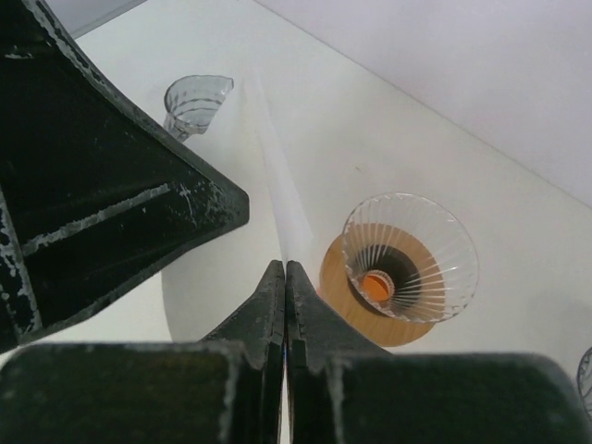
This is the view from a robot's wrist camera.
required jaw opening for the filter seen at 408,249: 9.3 cm
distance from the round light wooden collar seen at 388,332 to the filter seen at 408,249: 6.4 cm
